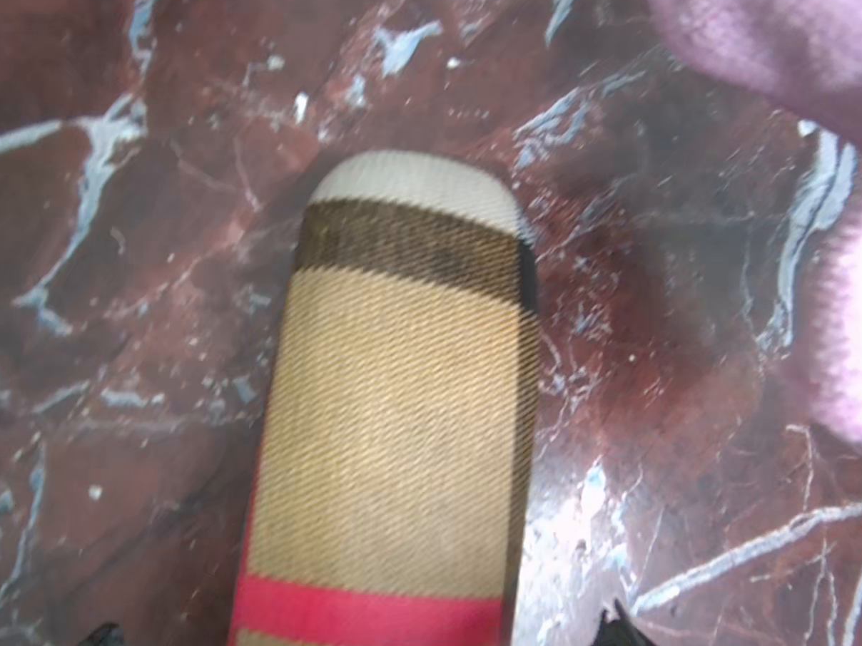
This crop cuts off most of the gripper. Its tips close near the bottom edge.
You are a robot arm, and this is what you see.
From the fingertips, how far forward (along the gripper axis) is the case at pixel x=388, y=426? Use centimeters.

Looks like 1.9 cm.

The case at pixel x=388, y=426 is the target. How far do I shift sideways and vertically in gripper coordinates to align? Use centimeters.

Move 0.5 cm right and 3.5 cm up.

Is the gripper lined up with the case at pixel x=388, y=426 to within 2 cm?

No.

